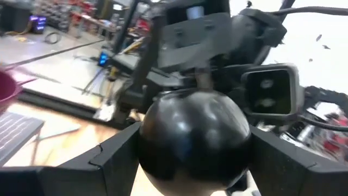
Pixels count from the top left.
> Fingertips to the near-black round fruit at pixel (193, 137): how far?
0.035 metres
